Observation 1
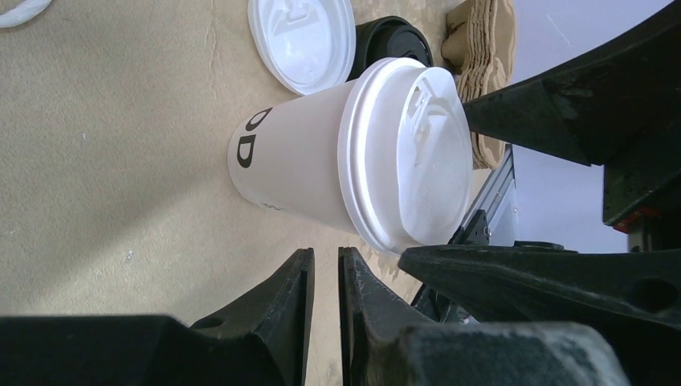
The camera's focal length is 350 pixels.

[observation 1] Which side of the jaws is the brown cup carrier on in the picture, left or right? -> Right.
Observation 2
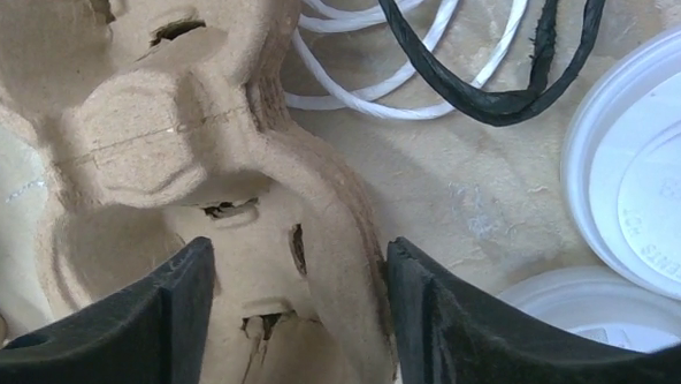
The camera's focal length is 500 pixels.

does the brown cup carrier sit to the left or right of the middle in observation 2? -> Left.
